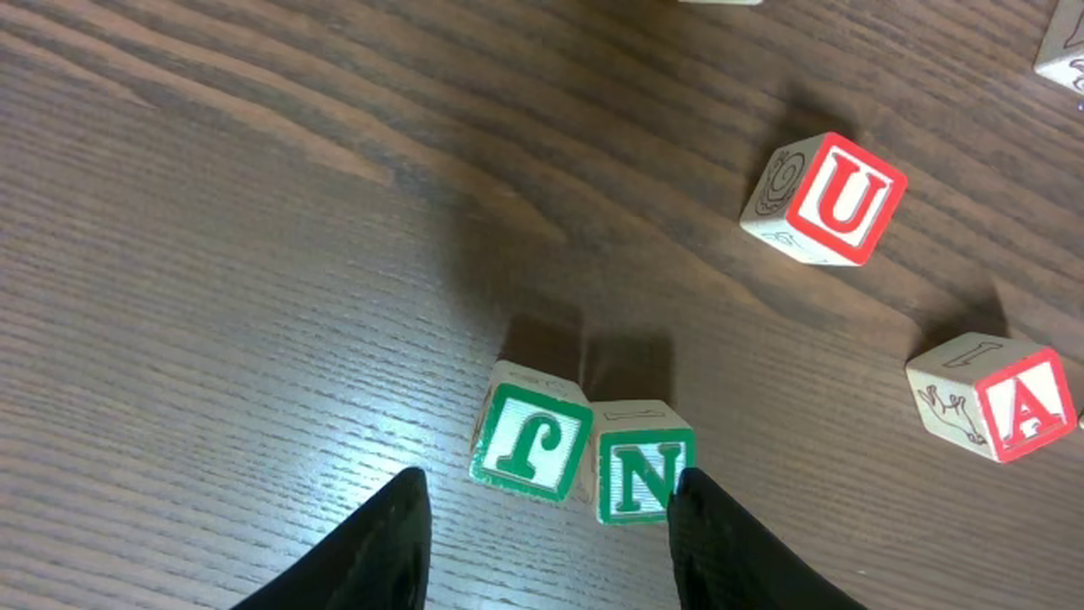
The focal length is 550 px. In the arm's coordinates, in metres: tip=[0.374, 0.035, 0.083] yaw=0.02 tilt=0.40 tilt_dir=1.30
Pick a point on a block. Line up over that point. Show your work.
Block: pixel (1000, 393)
Where the gripper would land: (515, 409)
Error right in the image ≈ 0.153 m
Error up in the image ≈ 0.003 m
Image right, in the arm's axes = (cos(yaw), sin(yaw)) = (cos(0.02), sin(0.02)) = (1.000, 0.020)
Image up, in the arm's axes = (-sin(yaw), cos(yaw)) = (-0.020, 1.000)
Move = error right × image right + error up × image up = 0.153 × (1.000, 0.020) + 0.003 × (-0.020, 1.000) = (0.153, 0.006) m
New position = tip + move = (0.374, 0.035) + (0.153, 0.006) = (0.527, 0.041) m
Length of the move = √(0.153² + 0.006²) = 0.153 m
Already lined up (within 0.02 m)? 0.153 ≥ 0.02, so no
